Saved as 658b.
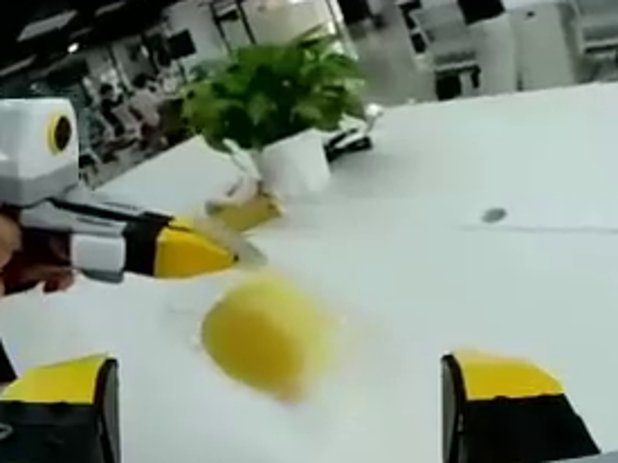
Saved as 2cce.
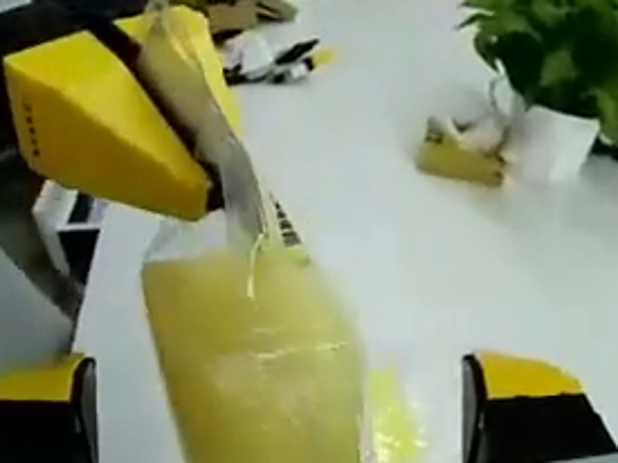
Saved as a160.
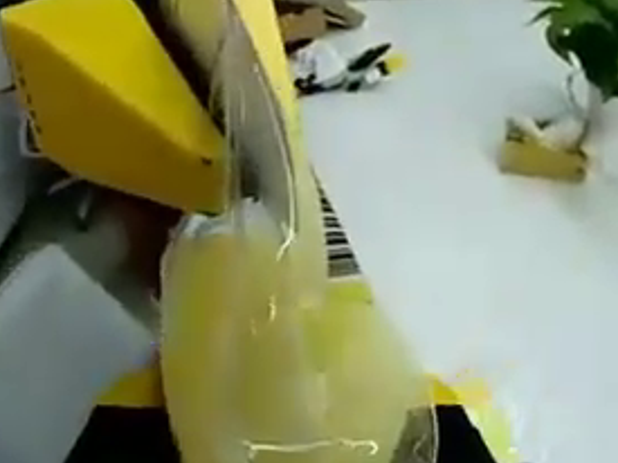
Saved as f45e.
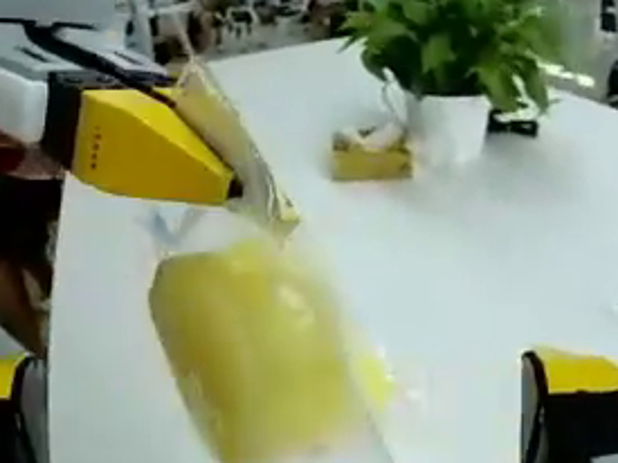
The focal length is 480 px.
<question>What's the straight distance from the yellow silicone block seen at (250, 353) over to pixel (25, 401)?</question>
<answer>Roughly 0.06 m.</answer>
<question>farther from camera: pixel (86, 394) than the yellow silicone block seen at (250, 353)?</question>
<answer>Yes.</answer>
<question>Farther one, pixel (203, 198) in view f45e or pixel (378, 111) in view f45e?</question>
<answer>Pixel (378, 111) in view f45e.</answer>
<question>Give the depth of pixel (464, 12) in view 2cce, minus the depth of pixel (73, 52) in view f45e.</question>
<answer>1.34 m.</answer>
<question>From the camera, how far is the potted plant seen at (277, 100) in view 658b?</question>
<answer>Roughly 0.86 m.</answer>
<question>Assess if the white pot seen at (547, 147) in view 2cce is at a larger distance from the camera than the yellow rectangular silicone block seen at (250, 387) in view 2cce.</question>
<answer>Yes.</answer>
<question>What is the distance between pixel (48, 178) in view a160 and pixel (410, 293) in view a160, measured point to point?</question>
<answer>Roughly 2.18 m.</answer>
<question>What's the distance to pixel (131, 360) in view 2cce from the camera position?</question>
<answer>Roughly 0.44 m.</answer>
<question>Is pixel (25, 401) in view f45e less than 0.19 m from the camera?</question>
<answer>Yes.</answer>
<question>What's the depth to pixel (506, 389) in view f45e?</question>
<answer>Roughly 0.40 m.</answer>
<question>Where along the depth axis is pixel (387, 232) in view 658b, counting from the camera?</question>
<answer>Roughly 0.71 m.</answer>
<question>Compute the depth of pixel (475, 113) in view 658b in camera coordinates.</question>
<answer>Roughly 1.08 m.</answer>
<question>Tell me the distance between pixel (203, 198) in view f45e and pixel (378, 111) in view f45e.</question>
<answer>Roughly 1.01 m.</answer>
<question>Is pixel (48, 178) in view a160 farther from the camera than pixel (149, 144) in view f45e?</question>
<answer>Yes.</answer>
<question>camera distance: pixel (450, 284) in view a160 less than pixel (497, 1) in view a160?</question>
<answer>Yes.</answer>
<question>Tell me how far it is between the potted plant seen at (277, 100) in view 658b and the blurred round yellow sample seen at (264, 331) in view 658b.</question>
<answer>Roughly 0.65 m.</answer>
